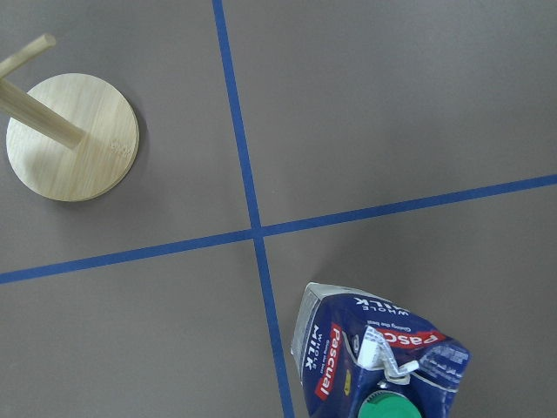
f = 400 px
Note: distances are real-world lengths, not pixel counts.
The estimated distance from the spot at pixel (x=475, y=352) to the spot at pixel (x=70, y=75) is 48.6 cm.
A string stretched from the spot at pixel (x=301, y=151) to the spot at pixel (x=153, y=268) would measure 18.8 cm.
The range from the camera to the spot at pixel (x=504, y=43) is 43.2 cm.
